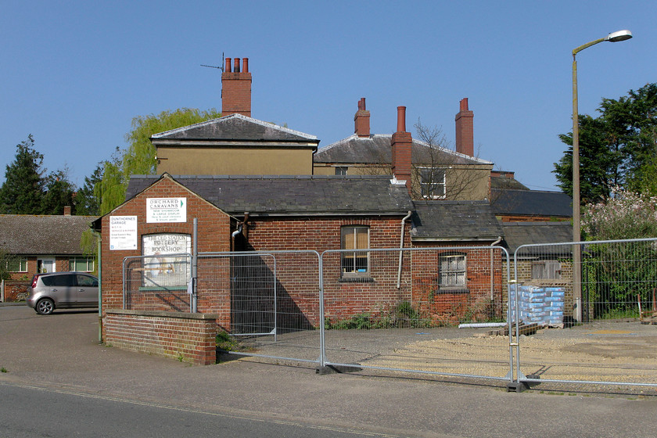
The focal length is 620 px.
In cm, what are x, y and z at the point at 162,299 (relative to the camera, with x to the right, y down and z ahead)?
(-387, 188, 1454)

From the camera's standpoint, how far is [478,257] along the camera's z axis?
14.6 meters

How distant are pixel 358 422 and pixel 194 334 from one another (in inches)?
196

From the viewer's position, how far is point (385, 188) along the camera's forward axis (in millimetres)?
19375

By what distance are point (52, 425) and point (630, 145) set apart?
36.6 m

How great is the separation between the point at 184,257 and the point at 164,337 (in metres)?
3.20

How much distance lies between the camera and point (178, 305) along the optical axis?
1446 cm

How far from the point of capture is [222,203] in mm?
18047

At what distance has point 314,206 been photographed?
1822 cm

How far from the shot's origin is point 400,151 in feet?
69.7

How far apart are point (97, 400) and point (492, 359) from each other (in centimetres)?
621

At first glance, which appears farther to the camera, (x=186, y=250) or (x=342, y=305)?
(x=186, y=250)

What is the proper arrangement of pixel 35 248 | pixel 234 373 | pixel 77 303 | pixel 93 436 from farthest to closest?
pixel 35 248, pixel 77 303, pixel 234 373, pixel 93 436

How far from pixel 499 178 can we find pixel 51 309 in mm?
39503

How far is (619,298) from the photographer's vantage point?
824 centimetres

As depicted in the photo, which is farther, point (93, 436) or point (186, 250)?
point (186, 250)

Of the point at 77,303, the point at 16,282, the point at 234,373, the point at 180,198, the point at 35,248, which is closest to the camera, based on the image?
the point at 234,373

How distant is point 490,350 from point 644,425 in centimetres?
424

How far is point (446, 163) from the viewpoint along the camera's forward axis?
1476 inches

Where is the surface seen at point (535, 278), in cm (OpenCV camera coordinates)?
(495, 143, 1495)

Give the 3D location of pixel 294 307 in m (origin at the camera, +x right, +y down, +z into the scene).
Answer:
(-0.64, 1.66, 11.70)

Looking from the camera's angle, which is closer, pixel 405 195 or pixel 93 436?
pixel 93 436

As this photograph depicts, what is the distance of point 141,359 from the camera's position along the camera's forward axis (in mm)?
12148
